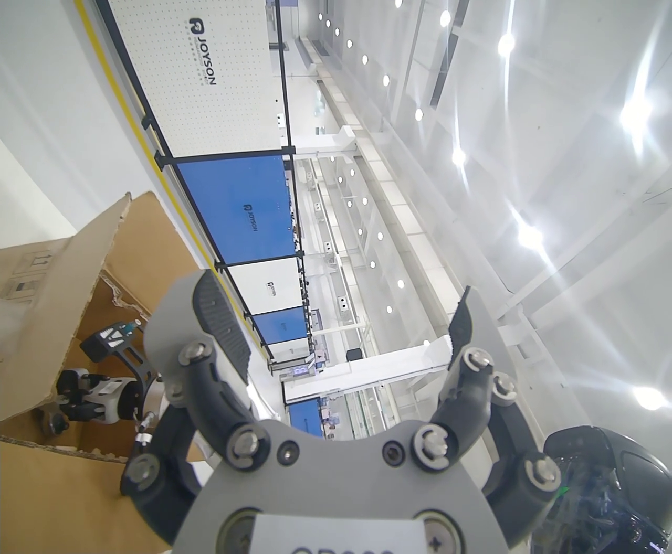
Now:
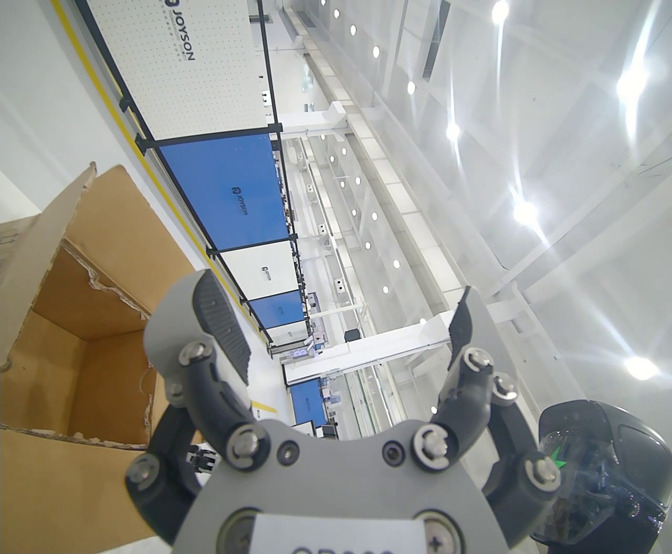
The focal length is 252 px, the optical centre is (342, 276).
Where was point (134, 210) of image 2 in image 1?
[161, 227]
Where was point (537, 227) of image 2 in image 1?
[542, 251]
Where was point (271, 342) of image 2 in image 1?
[272, 358]
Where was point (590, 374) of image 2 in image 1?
[597, 403]
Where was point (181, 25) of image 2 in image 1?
[205, 52]
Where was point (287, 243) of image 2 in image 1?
[294, 260]
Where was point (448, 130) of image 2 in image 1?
[454, 156]
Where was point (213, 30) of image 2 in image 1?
[235, 58]
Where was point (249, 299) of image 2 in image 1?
[252, 313]
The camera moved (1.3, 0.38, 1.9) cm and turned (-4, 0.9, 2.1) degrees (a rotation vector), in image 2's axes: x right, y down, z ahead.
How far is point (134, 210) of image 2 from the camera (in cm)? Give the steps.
Same point in image 1: (161, 227)
Lens distortion: too large to triangulate
Estimated depth ≈ 37.4 cm
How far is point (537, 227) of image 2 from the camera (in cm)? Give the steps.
Same point in image 1: (542, 251)
Lens distortion: small
With the camera's turn undone = (542, 251) rotated by (4, -0.9, -2.1) degrees = (536, 226)
Disparity in x = 536 - 537 = -1 px, too small to triangulate
Estimated depth ≈ 443.8 cm
